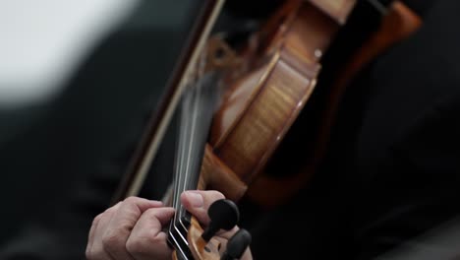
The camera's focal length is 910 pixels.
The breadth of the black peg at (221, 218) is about 0.8 inches.
